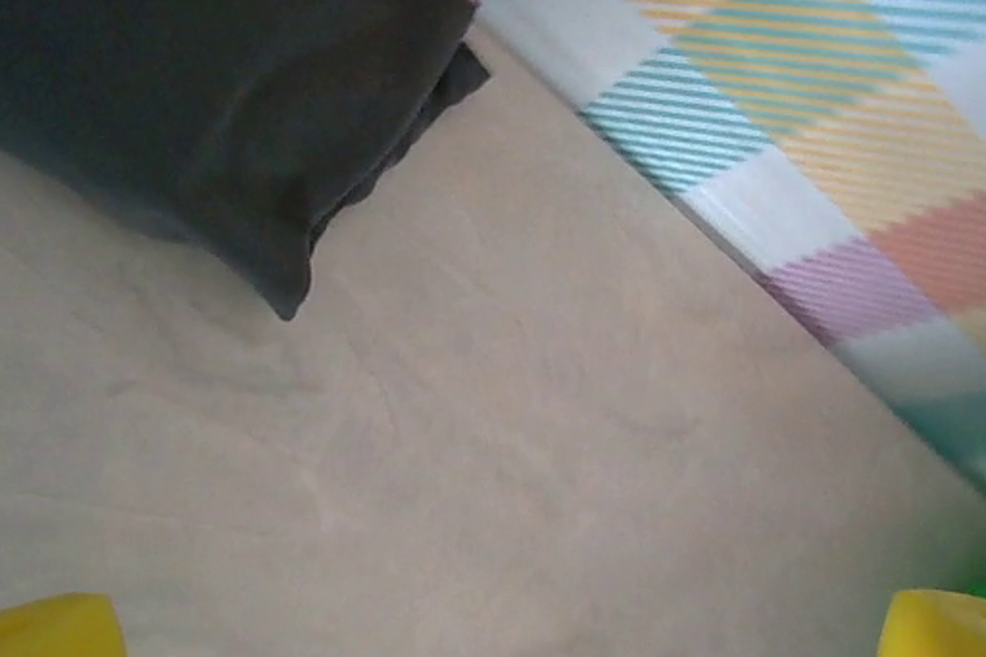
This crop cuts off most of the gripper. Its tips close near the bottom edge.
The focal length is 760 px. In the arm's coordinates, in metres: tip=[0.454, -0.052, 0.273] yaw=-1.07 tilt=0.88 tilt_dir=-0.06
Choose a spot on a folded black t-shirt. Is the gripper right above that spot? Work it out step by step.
Folded black t-shirt: pixel (179, 58)
Spot straight below the gripper: (156, 575)
Offset right in the picture: about -0.019 m, ignoring height (the point only appears right of the landing spot because of the viewpoint)
Offset up in the picture: about 0.201 m
Picture right, in the arm's axes = (cos(yaw), sin(yaw)) = (cos(-1.07), sin(-1.07)) = (0.480, -0.877)
Picture up, in the arm's axes = (-sin(yaw), cos(yaw)) = (0.877, 0.480)
Move = offset right * picture right + offset up * picture up = -0.019 * (0.480, -0.877) + 0.201 * (0.877, 0.480) = (0.167, 0.113) m
Goal = tip + move = (0.454, -0.052) + (0.167, 0.113) = (0.621, 0.061) m
Length of the move = sqrt(0.167^2 + 0.113^2) = 0.202 m
Lined up (within 0.02 m)? 0.202 >= 0.02, so no
